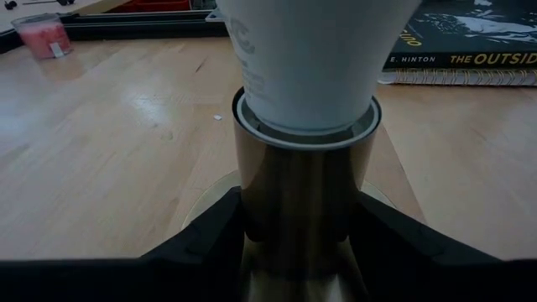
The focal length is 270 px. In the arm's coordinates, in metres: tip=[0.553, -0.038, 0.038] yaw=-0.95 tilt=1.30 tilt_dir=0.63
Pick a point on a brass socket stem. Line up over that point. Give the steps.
Brass socket stem: pixel (302, 210)
Where the gripper would land: (293, 247)
Error right in the image ~ -0.001 m
Error up in the image ~ -0.025 m, ignoring height (the point only appears above the landing spot because of the viewpoint)
Image right, in the arm's axes = (cos(yaw), sin(yaw)) = (cos(-0.95), sin(-0.95)) = (0.582, -0.813)
Image up, in the arm's axes = (-sin(yaw), cos(yaw)) = (0.813, 0.582)
Move = error right * image right + error up * image up = -0.001 * (0.582, -0.813) + (-0.025) * (0.813, 0.582) = (-0.021, -0.014) m
Goal = tip + move = (0.553, -0.038) + (-0.021, -0.014) = (0.532, -0.052) m
Distance to move = sqrt((-0.021)**2 + (-0.014)**2) = 0.025 m
Already lined up (within 0.02 m)? 0.025 >= 0.02, so no
